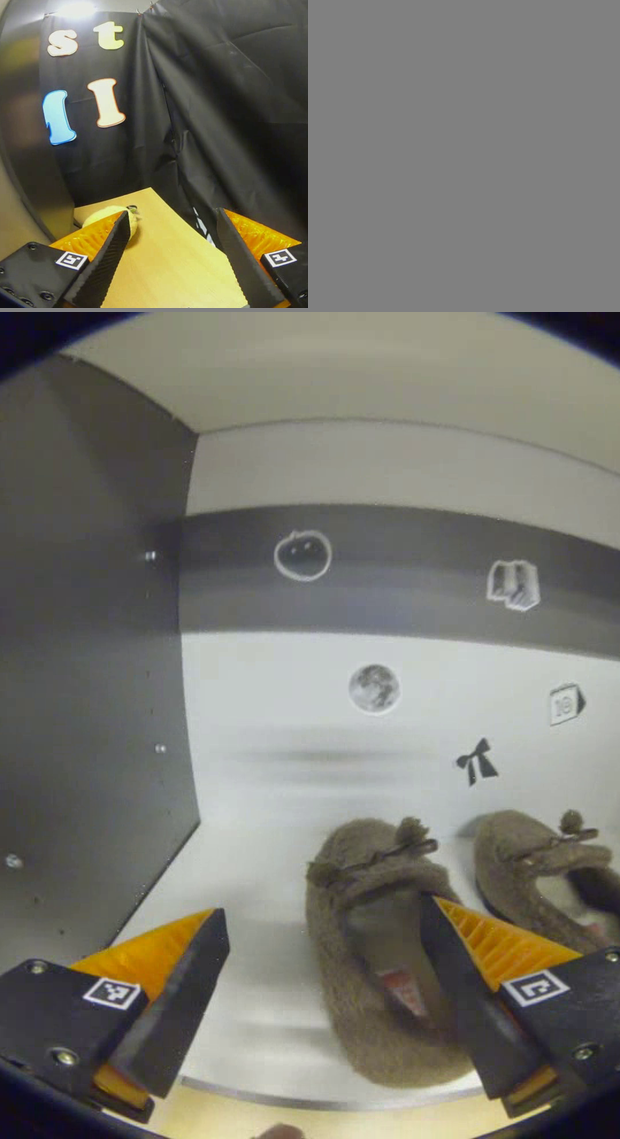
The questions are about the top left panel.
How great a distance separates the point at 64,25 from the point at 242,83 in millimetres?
1065

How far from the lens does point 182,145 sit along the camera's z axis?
3.284 feet

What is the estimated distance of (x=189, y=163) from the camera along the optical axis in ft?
3.181

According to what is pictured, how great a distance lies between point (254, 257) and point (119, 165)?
0.992 m

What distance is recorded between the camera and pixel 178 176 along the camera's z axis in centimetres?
105.4

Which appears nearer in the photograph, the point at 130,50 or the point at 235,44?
the point at 235,44

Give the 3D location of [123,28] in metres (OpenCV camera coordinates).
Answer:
(-0.245, -0.992, 0.965)

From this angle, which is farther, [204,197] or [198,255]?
[204,197]

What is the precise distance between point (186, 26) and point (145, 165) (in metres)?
0.935

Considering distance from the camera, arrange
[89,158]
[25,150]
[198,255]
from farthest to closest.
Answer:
1. [89,158]
2. [198,255]
3. [25,150]

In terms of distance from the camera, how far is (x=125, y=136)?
1044 millimetres

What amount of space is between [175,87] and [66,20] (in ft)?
2.857

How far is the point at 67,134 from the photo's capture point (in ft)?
2.655

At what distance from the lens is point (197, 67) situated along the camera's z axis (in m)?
0.716

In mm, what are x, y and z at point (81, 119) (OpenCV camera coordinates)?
(-387, -197, 876)

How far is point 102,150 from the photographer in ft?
3.163

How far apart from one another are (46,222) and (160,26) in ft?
3.986

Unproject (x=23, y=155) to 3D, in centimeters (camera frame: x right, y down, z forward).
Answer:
(-27.3, 0.9, 29.9)

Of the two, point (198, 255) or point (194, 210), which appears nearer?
point (198, 255)

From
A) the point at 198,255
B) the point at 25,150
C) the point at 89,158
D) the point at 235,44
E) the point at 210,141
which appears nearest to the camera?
the point at 25,150

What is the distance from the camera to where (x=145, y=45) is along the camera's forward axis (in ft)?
3.310

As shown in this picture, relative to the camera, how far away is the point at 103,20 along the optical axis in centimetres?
86.5

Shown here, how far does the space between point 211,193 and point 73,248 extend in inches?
33.70
